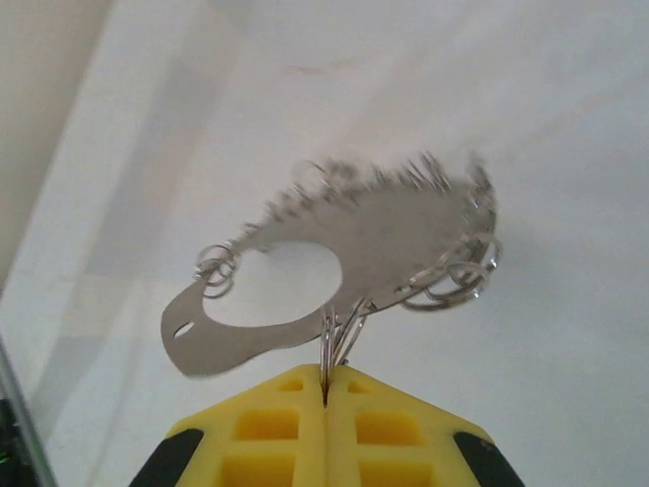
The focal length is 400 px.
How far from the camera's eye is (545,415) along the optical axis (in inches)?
5.99

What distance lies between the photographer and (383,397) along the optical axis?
7.4cm

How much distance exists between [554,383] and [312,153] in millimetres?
179

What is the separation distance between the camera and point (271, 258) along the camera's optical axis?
25.7 centimetres

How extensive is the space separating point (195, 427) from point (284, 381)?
21mm

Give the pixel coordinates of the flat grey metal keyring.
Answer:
(406, 228)

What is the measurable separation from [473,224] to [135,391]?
289mm

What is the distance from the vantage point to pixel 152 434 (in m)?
0.293

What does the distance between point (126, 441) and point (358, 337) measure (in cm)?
22.9

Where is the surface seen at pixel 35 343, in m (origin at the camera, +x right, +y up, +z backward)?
(-0.333, -0.116, -0.459)

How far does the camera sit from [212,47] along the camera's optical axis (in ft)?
1.178

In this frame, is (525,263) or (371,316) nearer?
(525,263)

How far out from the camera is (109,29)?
0.527 meters

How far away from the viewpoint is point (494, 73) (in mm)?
194

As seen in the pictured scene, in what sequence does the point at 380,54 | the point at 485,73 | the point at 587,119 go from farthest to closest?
the point at 380,54 → the point at 485,73 → the point at 587,119

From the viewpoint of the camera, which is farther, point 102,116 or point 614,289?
point 102,116

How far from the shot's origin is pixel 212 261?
11.16 inches

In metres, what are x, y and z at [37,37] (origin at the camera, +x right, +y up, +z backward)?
(-0.392, 0.284, -0.543)
